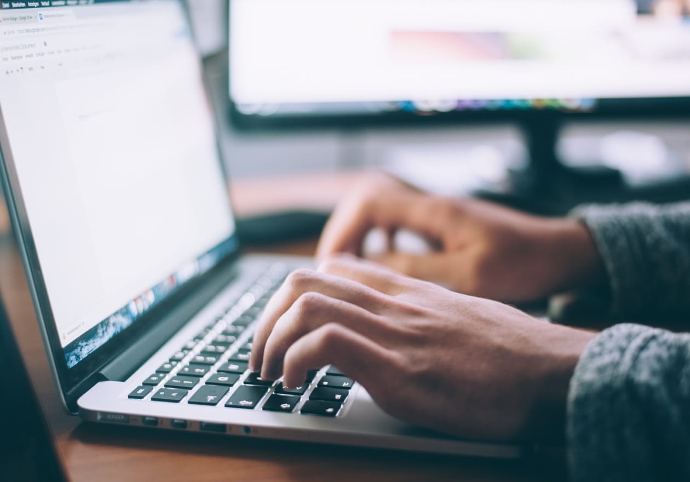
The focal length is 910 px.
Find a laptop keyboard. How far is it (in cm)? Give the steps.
Location: (230, 370)
Edges: (143, 380), (352, 380)
Size in pixels = 352 - 143 = 209 px
Real size ≈ 10.4 cm
Depth = focal length × real size / size in pixels = 910 × 10.4 / 209 = 45.3 cm
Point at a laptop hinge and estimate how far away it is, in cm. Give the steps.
Location: (165, 328)
Edges: (105, 378), (235, 268)
Size in pixels = √((235 - 105)² + (378 - 268)²) = 170 px
Real size ≈ 9.6 cm
Depth = focal length × real size / size in pixels = 910 × 9.6 / 170 = 51.4 cm
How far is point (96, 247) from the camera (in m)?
0.481
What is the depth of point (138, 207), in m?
0.533
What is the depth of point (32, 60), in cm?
45.5
